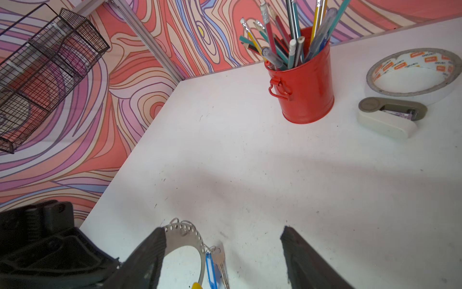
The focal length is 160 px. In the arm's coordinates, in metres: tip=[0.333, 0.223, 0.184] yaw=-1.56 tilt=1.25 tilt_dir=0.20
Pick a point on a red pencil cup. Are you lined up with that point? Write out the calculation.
Red pencil cup: at (302, 84)
Going straight down, the gripper lands at: (289, 268)
Gap right in the image ~ 0.096 m
Gap up in the image ~ 0.195 m
Image right, in the arm's axes = (cos(yaw), sin(yaw)) = (cos(-1.56), sin(-1.56)) = (0.011, -1.000)
Image up, in the arm's axes = (-sin(yaw), cos(yaw)) = (1.000, 0.011)
Move = gap right * image right + gap up * image up = 0.096 * (0.011, -1.000) + 0.195 * (1.000, 0.011) = (0.196, -0.094) m
Target = tip + move = (0.333, 0.223) + (0.196, -0.094) = (0.529, 0.129) m
Distance to move = sqrt(0.196**2 + (-0.094)**2) = 0.217 m
Lined up (within 0.02 m)? 0.217 >= 0.02, so no
